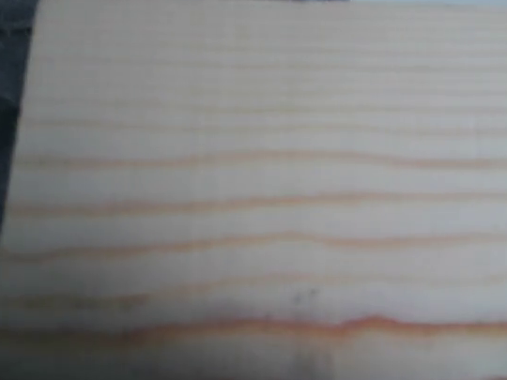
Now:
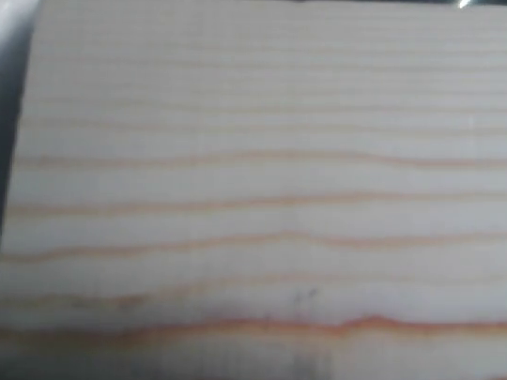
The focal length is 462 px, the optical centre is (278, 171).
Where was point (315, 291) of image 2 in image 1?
moved
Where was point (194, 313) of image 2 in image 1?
moved
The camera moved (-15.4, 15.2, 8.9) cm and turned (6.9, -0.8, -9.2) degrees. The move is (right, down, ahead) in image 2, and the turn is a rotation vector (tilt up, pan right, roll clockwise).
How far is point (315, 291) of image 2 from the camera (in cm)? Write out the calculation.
In image 1: it moved, so can't triangulate
Depth ≈ 5.7 cm
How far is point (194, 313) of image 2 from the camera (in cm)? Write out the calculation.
In image 1: it moved, so can't triangulate
Depth ≈ 5.6 cm
